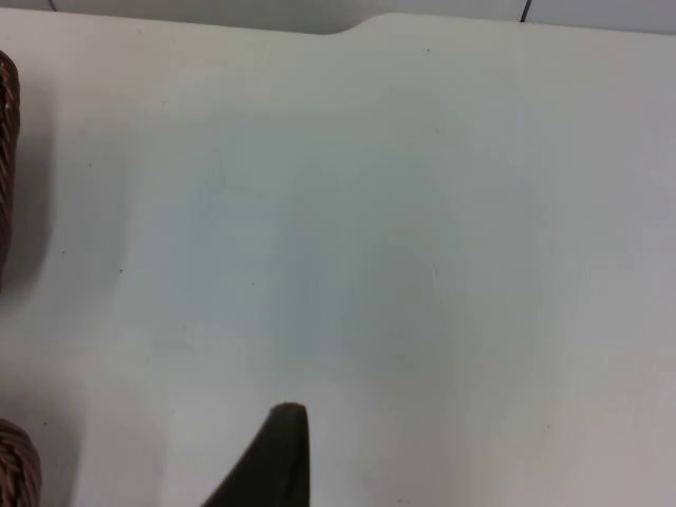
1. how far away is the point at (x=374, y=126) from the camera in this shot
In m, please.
0.478 m.
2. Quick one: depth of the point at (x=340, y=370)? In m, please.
Looks like 0.409 m.
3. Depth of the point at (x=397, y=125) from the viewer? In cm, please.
Looks like 47.9 cm.
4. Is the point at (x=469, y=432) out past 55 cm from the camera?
no
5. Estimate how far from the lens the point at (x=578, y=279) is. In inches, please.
I'd say 17.1 in.
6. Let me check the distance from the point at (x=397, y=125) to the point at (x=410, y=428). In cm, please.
About 22.1 cm.
